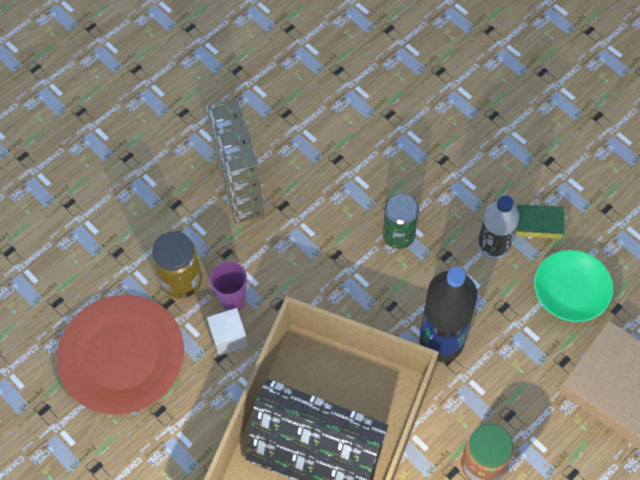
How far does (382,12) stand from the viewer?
2621 mm

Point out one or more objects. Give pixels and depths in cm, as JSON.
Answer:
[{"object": "box", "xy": [312, 437], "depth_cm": 205.5}, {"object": "bowl", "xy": [573, 285], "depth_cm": 232.8}]

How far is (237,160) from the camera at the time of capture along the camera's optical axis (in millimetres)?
2220

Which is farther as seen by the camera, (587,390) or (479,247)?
(479,247)

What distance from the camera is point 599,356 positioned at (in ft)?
7.268

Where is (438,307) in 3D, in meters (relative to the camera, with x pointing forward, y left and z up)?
(2.057, -0.206, -0.117)

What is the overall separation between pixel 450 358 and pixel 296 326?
0.303m

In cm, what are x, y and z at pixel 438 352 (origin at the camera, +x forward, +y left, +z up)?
(214.8, -21.5, -20.4)

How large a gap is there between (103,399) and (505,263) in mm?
827

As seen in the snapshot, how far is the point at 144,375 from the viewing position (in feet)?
7.410

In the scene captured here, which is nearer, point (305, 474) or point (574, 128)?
point (305, 474)

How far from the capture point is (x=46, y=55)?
2.583 m

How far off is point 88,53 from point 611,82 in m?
1.133

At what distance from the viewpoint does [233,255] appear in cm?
237.0

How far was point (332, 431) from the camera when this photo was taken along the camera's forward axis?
202.7 centimetres

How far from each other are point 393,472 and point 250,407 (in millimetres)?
302

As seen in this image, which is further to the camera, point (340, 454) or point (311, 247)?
point (311, 247)

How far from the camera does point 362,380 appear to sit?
2.250 meters
